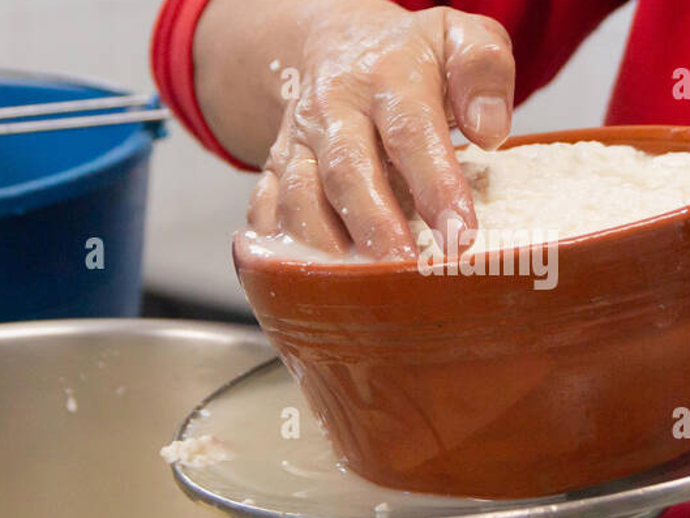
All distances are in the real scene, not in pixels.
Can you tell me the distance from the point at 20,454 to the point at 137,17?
82.0 inches

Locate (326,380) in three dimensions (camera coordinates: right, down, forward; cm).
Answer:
(-1, 5, 66)

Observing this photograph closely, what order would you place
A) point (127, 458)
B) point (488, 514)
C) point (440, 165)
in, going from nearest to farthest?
point (488, 514) < point (440, 165) < point (127, 458)

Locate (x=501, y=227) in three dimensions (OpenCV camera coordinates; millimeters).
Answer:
(63, -13, 661)

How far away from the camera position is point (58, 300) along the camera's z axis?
1027mm

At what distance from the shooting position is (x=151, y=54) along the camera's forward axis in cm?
103

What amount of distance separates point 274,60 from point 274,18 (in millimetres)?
23

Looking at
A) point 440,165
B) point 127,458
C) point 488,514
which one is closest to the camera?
point 488,514

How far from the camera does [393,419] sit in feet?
2.12

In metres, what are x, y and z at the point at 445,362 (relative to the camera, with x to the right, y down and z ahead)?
(0.04, 0.04, 0.61)

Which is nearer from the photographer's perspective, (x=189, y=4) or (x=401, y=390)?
(x=401, y=390)

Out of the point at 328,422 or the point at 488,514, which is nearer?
the point at 488,514

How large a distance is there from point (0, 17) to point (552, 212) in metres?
2.20

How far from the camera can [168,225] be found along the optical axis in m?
3.10

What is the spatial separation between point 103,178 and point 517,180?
1.27 ft

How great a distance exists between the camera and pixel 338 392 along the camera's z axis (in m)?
0.66

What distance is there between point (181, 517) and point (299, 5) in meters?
0.31

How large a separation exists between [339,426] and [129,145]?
0.44 m

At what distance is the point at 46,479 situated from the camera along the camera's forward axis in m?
0.98

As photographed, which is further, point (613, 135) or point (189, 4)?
point (189, 4)

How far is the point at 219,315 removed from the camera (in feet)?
9.04

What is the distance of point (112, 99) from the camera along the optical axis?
119 centimetres

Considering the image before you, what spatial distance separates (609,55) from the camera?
2.85 meters
